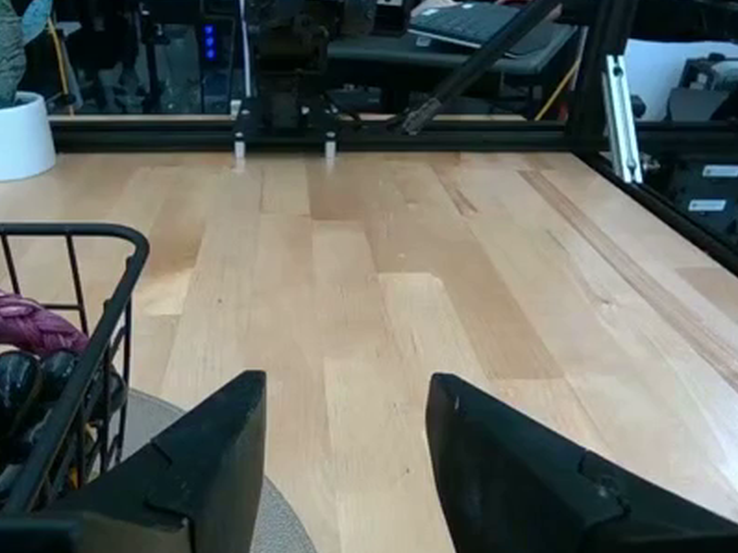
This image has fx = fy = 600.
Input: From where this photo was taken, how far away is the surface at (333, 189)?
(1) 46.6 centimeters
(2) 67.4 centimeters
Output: (2) 67.4 centimeters
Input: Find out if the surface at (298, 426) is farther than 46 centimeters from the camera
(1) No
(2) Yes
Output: (1) No
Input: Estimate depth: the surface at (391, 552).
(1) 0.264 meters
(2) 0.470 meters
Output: (1) 0.264 meters
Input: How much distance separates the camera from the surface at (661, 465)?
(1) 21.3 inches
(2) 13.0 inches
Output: (2) 13.0 inches
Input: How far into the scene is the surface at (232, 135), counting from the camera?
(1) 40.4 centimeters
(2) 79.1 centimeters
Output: (2) 79.1 centimeters
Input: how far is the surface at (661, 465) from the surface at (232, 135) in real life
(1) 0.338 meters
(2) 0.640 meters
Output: (2) 0.640 meters
